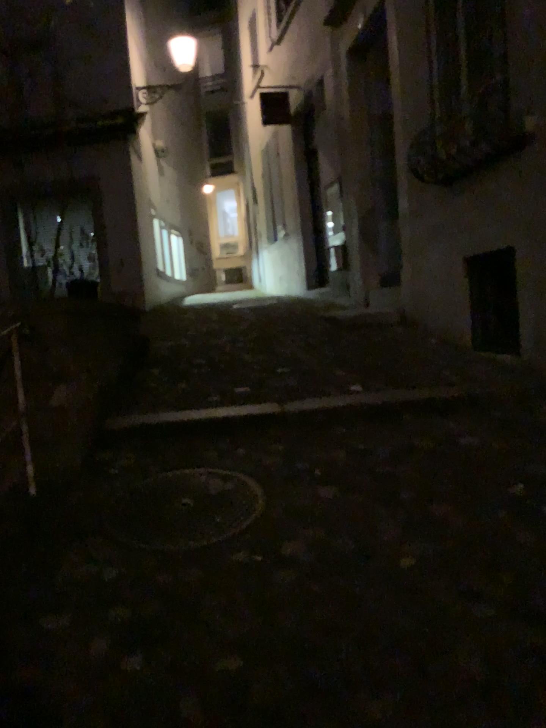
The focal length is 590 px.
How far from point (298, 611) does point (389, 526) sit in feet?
2.06

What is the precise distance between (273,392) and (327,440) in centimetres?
81

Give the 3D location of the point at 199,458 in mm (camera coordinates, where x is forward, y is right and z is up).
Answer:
(3049, -374, -523)

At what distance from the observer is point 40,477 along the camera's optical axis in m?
2.78

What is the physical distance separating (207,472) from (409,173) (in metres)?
3.14

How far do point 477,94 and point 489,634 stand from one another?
10.8 feet

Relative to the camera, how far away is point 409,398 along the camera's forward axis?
12.0 feet

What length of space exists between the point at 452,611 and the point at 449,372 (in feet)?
7.96

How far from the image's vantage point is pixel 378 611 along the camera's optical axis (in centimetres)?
188

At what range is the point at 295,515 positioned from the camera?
247 cm

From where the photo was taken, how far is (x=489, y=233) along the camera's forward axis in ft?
14.0

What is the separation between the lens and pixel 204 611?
6.24 ft

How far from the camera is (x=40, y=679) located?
5.44 feet

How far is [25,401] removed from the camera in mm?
2859

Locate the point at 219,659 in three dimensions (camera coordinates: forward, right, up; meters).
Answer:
(1.70, -0.15, -0.87)

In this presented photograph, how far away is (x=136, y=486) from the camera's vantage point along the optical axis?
2.79m

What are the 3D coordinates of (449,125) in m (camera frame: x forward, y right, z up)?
(3.92, 1.17, 1.53)
